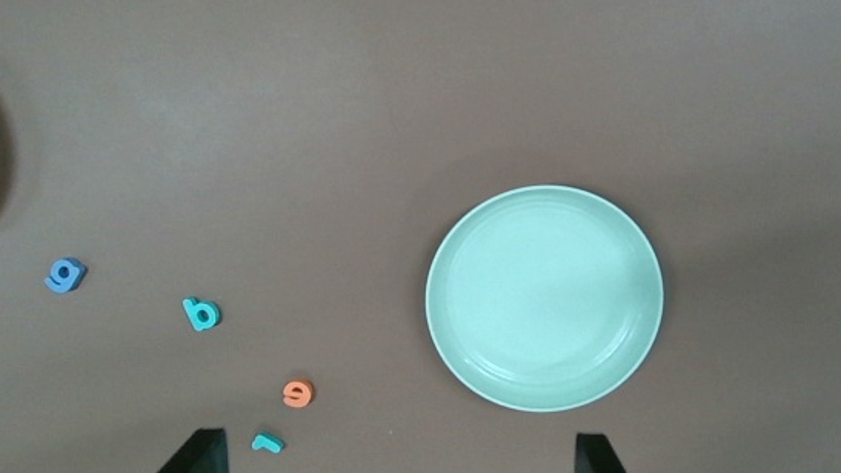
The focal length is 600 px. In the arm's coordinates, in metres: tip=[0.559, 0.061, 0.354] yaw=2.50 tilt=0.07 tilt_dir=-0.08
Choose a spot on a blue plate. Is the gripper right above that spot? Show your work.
Blue plate: at (546, 295)
Where the gripper would land: (454, 238)
Offset right in the image ≈ 0.079 m
Offset up in the image ≈ -0.053 m
Image right, in the arm's axes = (cos(yaw), sin(yaw)) = (cos(2.50), sin(2.50)) = (-0.801, 0.598)
Image up, in the arm's axes = (-sin(yaw), cos(yaw)) = (-0.598, -0.801)
Move = offset right · image right + offset up · image up = 0.079 · (-0.801, 0.598) + (-0.053) · (-0.598, -0.801) = (-0.032, 0.090) m
New position = tip + move = (0.559, 0.061) + (-0.032, 0.090) = (0.527, 0.151) m
Length of the move = √((-0.032)² + 0.090²) = 0.096 m
Lined up (within 0.02 m)? 0.096 ≥ 0.02, so no
